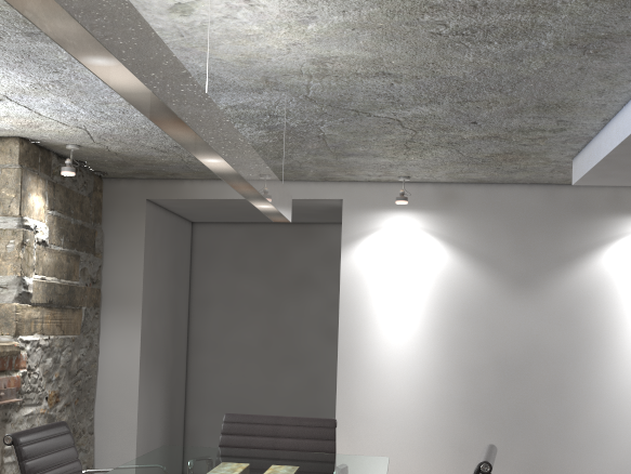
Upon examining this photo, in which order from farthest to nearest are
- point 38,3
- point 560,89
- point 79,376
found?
point 79,376
point 560,89
point 38,3

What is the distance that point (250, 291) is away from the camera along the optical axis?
755 centimetres

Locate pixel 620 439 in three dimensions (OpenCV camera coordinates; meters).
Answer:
(1.85, 1.24, 5.87)

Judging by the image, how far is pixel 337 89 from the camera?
151 inches

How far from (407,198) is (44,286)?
2218 mm

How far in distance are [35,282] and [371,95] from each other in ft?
7.37

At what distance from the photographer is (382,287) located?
20.0ft

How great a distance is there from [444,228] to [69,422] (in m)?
2.60

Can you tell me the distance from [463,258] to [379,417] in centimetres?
113

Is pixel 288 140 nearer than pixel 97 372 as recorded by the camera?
Yes

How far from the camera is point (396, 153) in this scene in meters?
5.17

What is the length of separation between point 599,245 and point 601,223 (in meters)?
0.13

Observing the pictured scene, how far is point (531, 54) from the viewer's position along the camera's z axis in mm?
3304

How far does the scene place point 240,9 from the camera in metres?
2.91

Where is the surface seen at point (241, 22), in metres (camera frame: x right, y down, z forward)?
(-0.23, -0.67, 3.03)

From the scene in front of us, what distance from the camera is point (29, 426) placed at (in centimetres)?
505

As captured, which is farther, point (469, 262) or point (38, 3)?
point (469, 262)

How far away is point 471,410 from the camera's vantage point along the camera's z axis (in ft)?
19.6

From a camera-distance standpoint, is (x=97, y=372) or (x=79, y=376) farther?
(x=97, y=372)

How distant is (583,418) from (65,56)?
3.94 meters

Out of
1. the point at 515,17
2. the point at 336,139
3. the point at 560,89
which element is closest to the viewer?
the point at 515,17

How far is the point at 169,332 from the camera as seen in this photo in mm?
6965

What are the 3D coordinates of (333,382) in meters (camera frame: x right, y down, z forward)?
(0.14, 1.13, 7.42)
